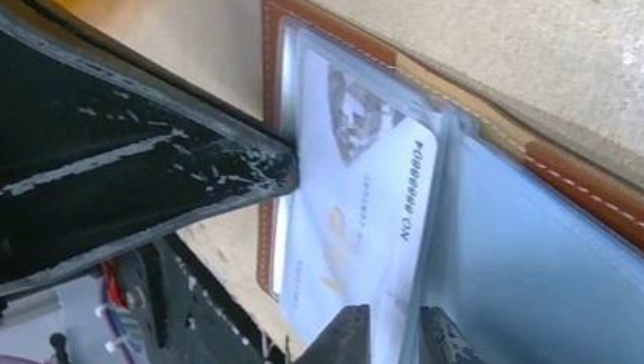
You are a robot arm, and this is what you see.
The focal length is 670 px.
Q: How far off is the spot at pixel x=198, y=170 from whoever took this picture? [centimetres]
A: 17.9 centimetres
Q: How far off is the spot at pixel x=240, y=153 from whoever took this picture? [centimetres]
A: 18.0 centimetres
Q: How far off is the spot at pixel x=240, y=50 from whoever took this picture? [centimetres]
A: 21.8 centimetres
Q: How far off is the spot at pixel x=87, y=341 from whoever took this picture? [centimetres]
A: 66.3 centimetres
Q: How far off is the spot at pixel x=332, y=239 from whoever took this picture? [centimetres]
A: 17.9 centimetres
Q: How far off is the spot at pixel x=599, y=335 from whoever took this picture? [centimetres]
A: 10.7 centimetres
